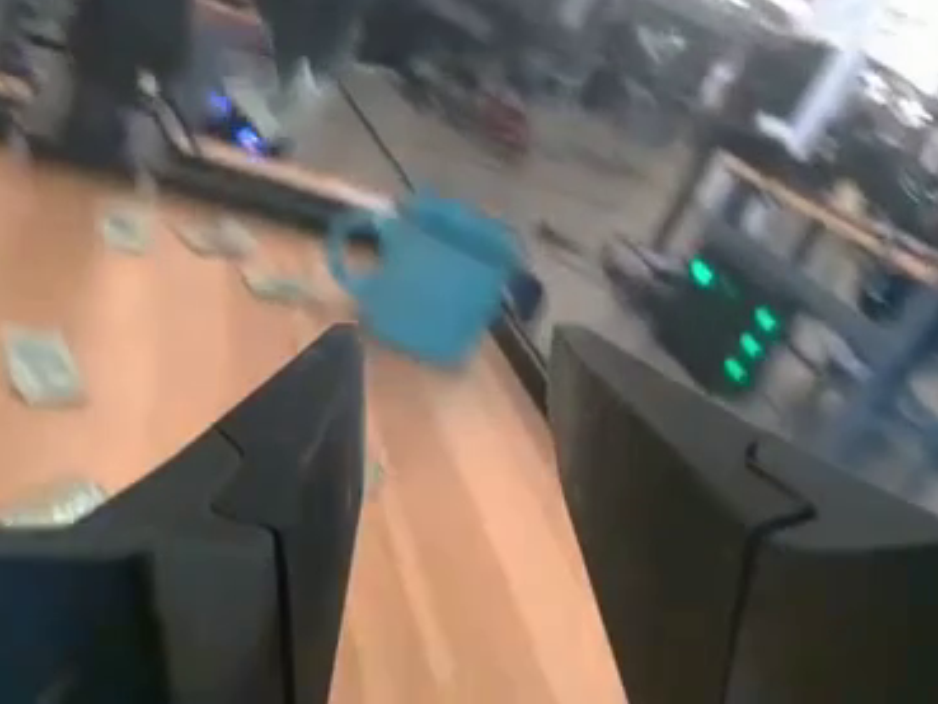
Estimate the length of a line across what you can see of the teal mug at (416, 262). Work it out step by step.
Actual size ≈ 12.4 cm
Edges: (381, 338), (446, 200)
Size in pixels = √((446 - 381)² + (338 - 200)²) = 153 px
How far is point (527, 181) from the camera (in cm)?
485.6
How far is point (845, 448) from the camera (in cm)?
319.3
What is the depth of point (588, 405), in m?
0.09
